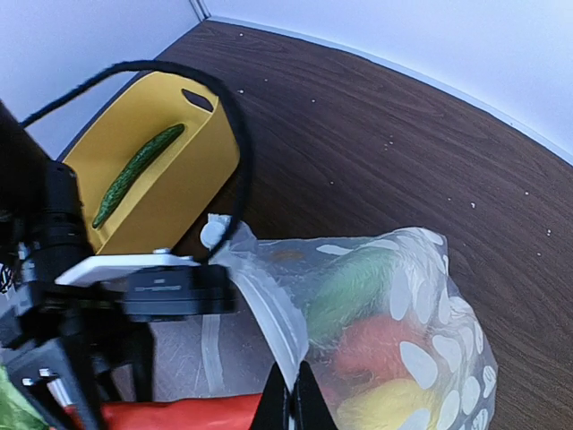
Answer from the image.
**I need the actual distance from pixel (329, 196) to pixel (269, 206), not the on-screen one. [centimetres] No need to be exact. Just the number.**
8

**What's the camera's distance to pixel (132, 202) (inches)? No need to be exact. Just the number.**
18

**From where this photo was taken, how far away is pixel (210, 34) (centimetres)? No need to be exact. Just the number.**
64

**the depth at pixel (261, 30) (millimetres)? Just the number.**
591

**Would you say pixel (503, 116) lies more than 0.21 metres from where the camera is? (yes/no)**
yes

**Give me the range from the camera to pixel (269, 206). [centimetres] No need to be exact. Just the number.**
39

